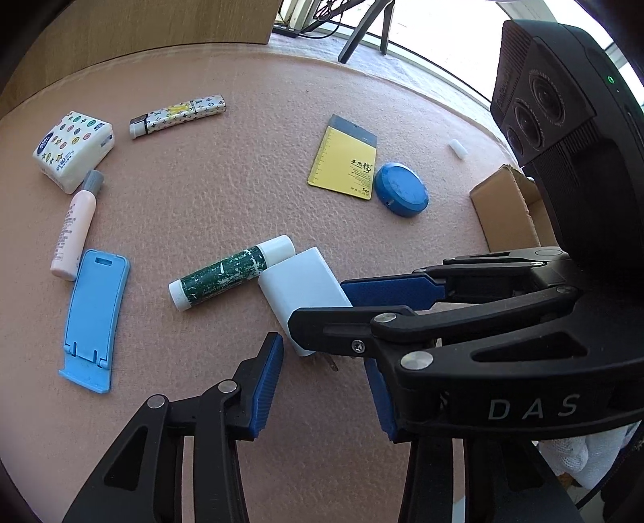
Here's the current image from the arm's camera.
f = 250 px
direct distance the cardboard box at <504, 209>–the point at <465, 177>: 8cm
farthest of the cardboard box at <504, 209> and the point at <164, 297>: the cardboard box at <504, 209>
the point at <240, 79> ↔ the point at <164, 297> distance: 22cm
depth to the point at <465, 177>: 26cm
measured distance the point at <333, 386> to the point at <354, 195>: 13cm
